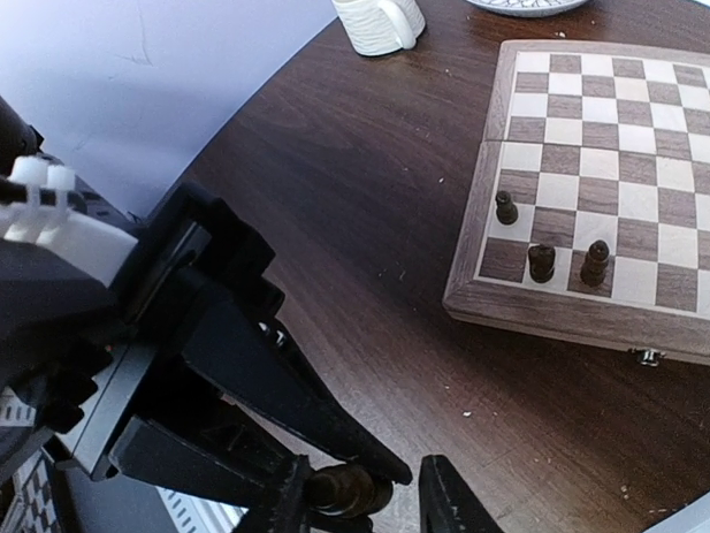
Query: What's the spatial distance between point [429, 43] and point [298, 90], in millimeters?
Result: 186 millimeters or so.
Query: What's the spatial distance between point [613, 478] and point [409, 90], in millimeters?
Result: 404 millimeters or so.
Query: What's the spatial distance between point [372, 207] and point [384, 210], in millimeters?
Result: 14 millimeters or so.
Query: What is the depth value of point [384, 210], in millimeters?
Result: The camera is 344 millimeters from point [384, 210].
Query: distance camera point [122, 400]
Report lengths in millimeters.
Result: 88 millimeters.
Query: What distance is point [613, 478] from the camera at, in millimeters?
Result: The camera is 183 millimeters from point [613, 478].
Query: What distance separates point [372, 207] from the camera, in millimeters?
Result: About 352 millimeters from the camera.
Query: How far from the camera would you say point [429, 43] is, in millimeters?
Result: Roughly 419 millimeters.
